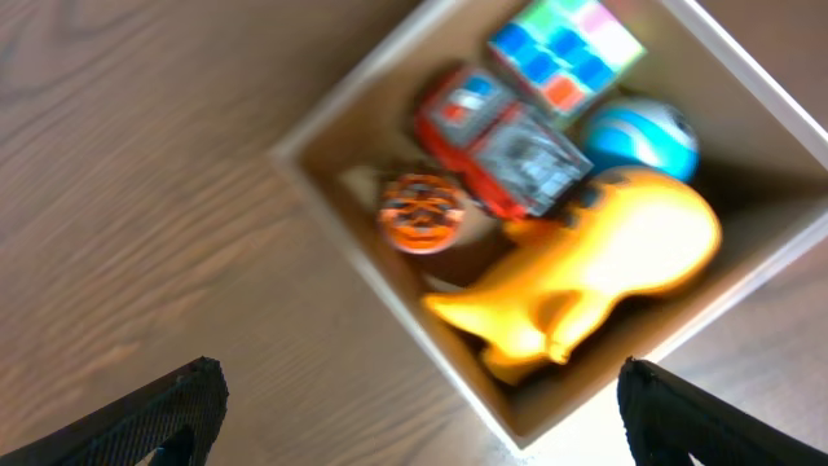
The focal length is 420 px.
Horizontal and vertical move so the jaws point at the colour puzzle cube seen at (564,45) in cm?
right 8.1 centimetres, then up 6.4 centimetres
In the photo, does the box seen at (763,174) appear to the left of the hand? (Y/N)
N
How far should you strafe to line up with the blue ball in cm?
right 12.0 centimetres
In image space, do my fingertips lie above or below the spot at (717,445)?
above
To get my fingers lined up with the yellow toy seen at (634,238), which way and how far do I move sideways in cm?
right 10.4 centimetres
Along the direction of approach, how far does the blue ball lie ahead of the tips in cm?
about 15.5 centimetres
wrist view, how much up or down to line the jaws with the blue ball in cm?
up 2.1 centimetres
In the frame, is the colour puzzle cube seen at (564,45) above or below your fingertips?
above
